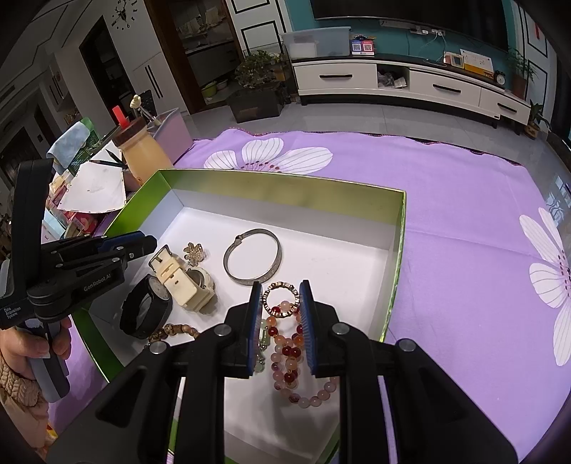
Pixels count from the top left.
[request] Work out how far the surface at x=294, y=142 is from the camera's viewpoint.
A) 193 mm
B) 603 mm
C) 342 mm
D) 1066 mm
[reply] C) 342 mm
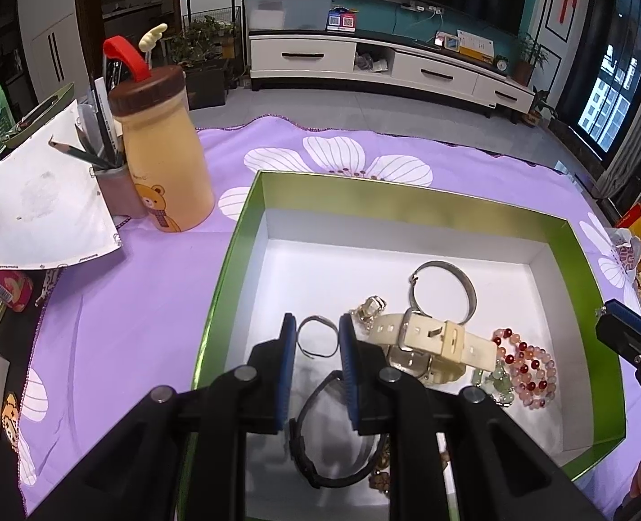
[request] Work out how far the surface at x=258, y=149 is from the camera's viewpoint.
A) 1184 mm
B) 606 mm
C) 310 mm
[reply] C) 310 mm
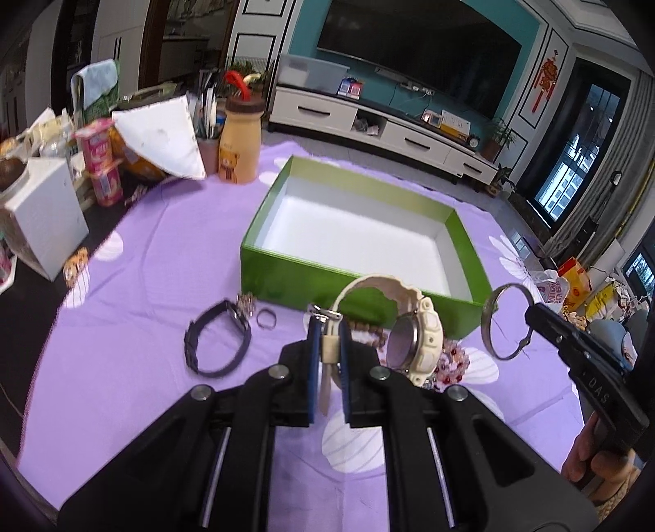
[request] Work out how far the surface at x=371, y=422 is from the camera's viewpoint.
A) 64 mm
B) 29 mm
[reply] A) 64 mm
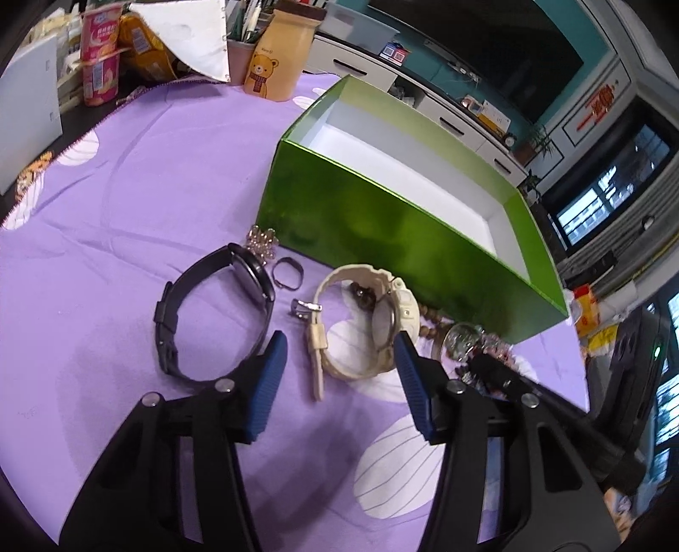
[request] Work out how far the surface at x=234, y=357 is from the camera's viewpoint.
A) 35 mm
B) 53 mm
C) 80 mm
D) 121 mm
[reply] D) 121 mm
